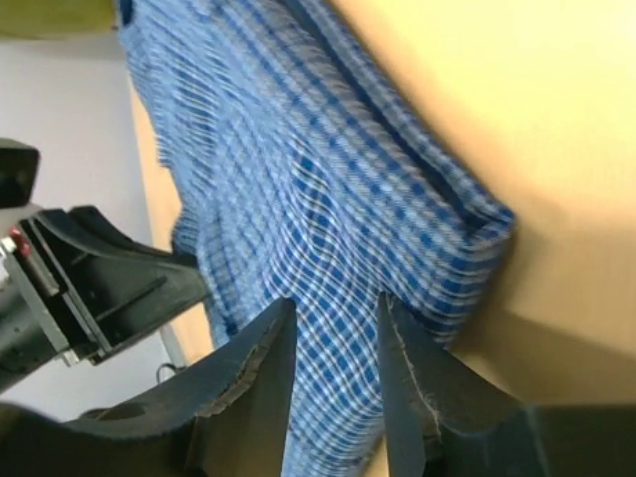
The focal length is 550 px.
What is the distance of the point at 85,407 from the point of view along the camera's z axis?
0.892m

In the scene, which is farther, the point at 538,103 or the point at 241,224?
the point at 241,224

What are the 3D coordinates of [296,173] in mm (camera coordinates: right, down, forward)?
(-6, -20, 169)

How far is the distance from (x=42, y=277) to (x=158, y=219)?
39.5cm

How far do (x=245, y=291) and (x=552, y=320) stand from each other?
14.3 cm

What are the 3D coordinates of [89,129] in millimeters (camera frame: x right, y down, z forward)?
(-305, -147, 750)

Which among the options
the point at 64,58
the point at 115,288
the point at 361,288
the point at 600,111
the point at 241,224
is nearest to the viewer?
the point at 600,111

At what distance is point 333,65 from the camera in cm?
15.7

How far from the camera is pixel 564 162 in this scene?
0.099 meters

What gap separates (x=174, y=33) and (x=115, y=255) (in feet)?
0.443

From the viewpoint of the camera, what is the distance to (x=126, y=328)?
0.323 meters

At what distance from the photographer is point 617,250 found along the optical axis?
0.305 feet

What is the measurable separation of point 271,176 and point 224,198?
0.055 metres

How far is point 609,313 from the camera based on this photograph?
0.098 metres

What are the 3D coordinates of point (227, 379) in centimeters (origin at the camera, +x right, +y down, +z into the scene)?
(-1.4, 2.3, 8.9)

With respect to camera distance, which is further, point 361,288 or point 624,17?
point 361,288

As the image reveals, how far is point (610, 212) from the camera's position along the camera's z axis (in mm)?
92

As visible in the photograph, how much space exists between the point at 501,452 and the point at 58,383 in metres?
0.948

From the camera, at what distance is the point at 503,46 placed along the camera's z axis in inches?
4.25

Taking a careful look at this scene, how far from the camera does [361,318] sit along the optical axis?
0.160 meters

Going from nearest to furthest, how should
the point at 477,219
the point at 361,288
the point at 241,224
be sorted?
the point at 477,219, the point at 361,288, the point at 241,224

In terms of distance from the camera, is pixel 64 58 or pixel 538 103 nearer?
pixel 538 103

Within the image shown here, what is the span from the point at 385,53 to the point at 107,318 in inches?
9.59
